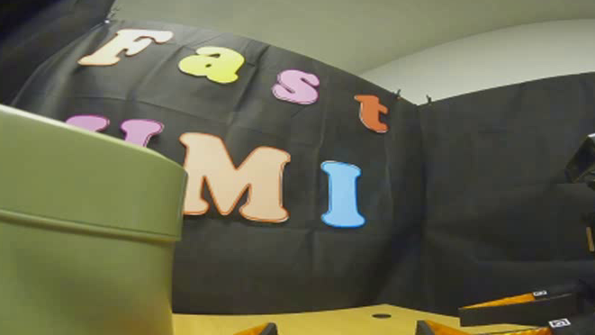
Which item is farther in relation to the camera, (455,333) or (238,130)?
(238,130)

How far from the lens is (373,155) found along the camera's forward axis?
1.051m

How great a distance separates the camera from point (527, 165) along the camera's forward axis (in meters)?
0.710

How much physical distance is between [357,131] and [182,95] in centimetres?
66.3

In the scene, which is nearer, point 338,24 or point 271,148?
point 271,148

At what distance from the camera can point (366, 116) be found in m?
1.129

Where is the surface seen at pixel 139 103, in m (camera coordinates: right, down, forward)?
(-0.498, -0.247, 0.768)

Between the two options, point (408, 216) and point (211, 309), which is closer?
point (211, 309)

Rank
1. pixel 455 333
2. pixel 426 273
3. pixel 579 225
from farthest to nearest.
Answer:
pixel 426 273 > pixel 579 225 > pixel 455 333

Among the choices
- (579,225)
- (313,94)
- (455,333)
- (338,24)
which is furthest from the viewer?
(338,24)

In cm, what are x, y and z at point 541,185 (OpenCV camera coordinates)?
(76.6, 2.7, 65.6)

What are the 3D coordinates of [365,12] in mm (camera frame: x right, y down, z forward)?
(418, -1320, 1748)

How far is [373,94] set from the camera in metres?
1.200

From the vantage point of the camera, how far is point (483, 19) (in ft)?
4.381

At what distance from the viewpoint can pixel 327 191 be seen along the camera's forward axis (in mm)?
925

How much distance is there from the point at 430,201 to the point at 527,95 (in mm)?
623

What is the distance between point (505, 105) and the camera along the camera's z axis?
2.739 feet

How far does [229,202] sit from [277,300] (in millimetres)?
347

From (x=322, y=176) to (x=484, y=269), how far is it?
639 millimetres

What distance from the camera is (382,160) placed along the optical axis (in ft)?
3.442

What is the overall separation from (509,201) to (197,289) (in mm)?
988

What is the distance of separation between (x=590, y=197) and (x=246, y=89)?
1.241 m

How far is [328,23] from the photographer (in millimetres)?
1989
